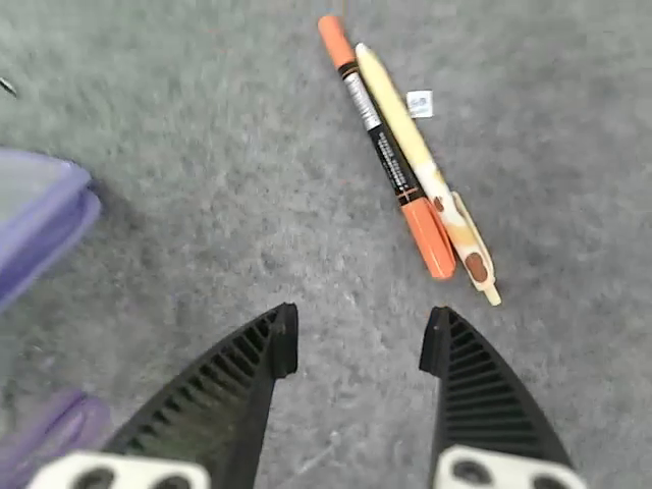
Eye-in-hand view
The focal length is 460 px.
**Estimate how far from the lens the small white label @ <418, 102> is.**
It's roughly 23.5 centimeters from the lens.

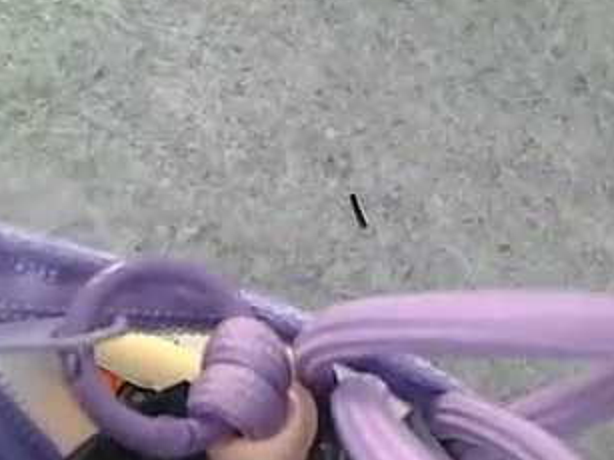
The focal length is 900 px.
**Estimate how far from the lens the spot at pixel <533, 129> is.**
It's roughly 39.0 centimeters from the lens.

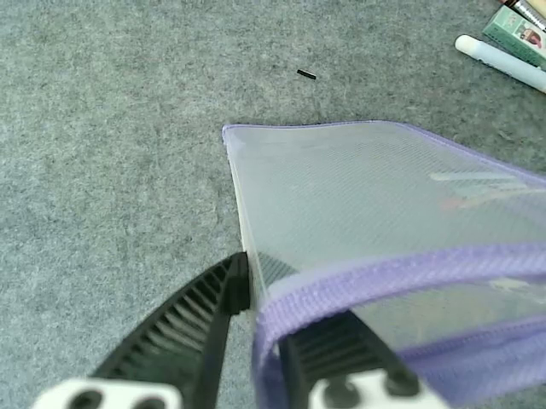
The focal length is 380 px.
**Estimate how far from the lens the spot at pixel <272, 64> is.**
It's roughly 29.0 centimeters from the lens.

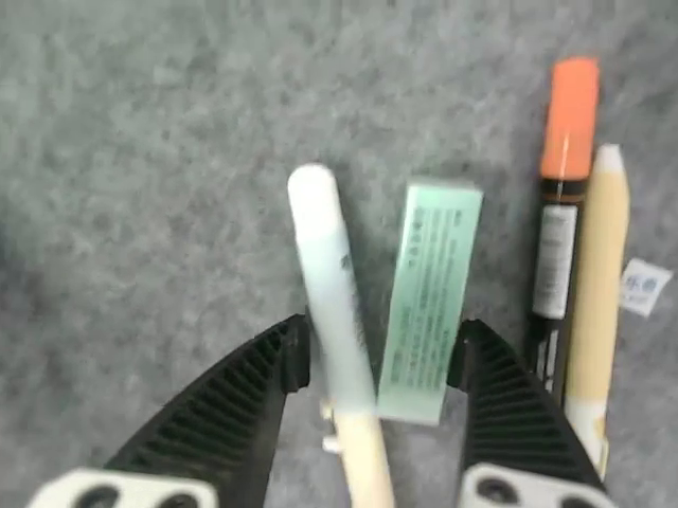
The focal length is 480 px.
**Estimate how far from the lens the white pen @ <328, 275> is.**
It's roughly 11.2 centimeters from the lens.

